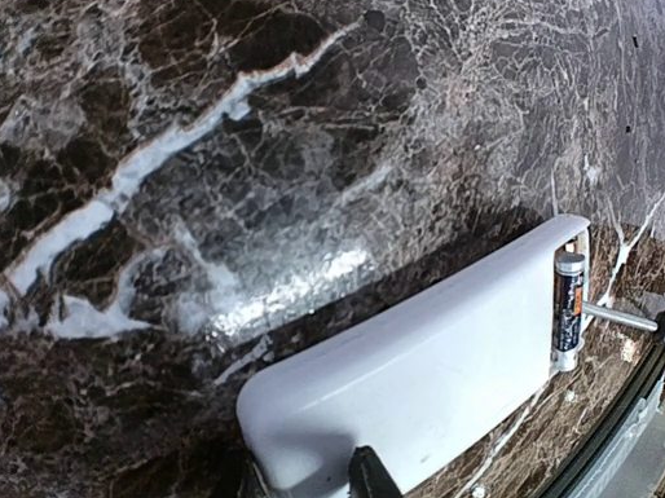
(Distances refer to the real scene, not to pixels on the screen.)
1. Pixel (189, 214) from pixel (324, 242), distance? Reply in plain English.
The real-world distance between pixel (189, 214) and pixel (324, 242) is approximately 3.2 cm.
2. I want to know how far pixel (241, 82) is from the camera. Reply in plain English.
The range from the camera to pixel (241, 82) is 8.3 cm.
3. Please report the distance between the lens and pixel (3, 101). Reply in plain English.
From the lens, pixel (3, 101) is about 5.9 cm away.
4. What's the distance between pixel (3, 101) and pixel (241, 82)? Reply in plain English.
The estimated distance from pixel (241, 82) to pixel (3, 101) is 4.7 cm.
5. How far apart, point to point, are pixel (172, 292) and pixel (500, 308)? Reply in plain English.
A straight line from pixel (172, 292) to pixel (500, 308) would be 8.2 cm long.
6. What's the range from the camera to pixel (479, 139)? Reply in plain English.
From the lens, pixel (479, 139) is about 12.4 cm away.
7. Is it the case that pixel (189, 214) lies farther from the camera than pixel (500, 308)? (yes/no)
no
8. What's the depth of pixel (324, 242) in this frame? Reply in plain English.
Pixel (324, 242) lies at roughly 10.1 cm from the camera.
